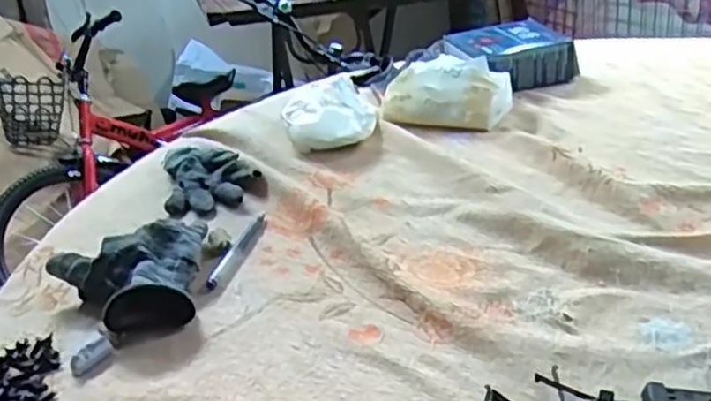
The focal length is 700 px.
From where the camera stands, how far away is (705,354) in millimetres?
453

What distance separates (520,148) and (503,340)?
34.9 centimetres

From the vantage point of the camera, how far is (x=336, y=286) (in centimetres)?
57.1

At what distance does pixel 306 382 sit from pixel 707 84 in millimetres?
718

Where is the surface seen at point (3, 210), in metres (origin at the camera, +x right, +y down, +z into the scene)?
(-0.993, 0.029, 1.990)

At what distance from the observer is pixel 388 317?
52.6cm

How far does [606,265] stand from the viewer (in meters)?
0.543

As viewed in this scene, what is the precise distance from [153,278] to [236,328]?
0.075m

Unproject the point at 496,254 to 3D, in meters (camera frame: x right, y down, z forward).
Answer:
(0.118, 0.045, 0.589)

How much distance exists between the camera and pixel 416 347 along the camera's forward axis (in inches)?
19.21

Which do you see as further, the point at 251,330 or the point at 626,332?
the point at 251,330

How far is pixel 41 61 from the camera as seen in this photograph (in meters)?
2.521

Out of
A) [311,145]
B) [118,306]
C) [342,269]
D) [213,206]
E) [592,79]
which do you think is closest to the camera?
[118,306]

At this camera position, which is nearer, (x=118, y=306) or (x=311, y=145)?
(x=118, y=306)

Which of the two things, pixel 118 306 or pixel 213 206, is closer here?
pixel 118 306

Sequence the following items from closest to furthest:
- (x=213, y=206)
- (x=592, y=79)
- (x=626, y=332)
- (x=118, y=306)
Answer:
(x=626, y=332)
(x=118, y=306)
(x=213, y=206)
(x=592, y=79)

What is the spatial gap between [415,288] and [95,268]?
26.3cm

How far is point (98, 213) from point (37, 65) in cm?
198.2

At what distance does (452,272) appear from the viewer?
57.1 centimetres

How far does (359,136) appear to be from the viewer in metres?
0.824

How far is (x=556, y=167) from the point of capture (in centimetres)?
71.5

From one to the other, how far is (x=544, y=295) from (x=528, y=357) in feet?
0.262

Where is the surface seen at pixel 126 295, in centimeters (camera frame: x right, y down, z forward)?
(-17.2, 7.1, 52.9)
